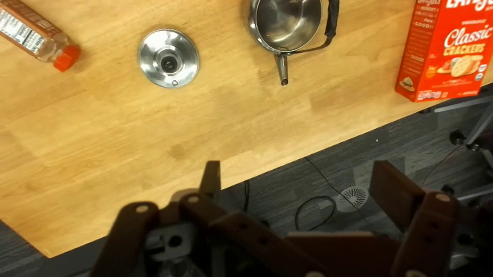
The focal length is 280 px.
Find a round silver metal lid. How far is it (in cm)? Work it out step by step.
Pixel: (168, 54)
Edges: (138, 58), (198, 58)
Size in the image = 198 - 138 = 60 px
True size: about 9.4 cm
Depth = focal length * true size / size in the image = 280 * 9.4 / 60 = 43.9 cm
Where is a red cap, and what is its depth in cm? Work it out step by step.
Pixel: (66, 60)
Edges: (58, 69), (77, 47)
Size in the image = sqrt((77 - 58)^2 + (69 - 47)^2) = 29 px
True size: about 4.2 cm
Depth = focal length * true size / size in the image = 280 * 4.2 / 29 = 40.6 cm
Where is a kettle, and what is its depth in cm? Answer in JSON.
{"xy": [283, 19], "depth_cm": 45.9}
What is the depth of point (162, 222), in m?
0.107
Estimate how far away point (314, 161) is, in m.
1.583
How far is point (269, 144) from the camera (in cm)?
58.5
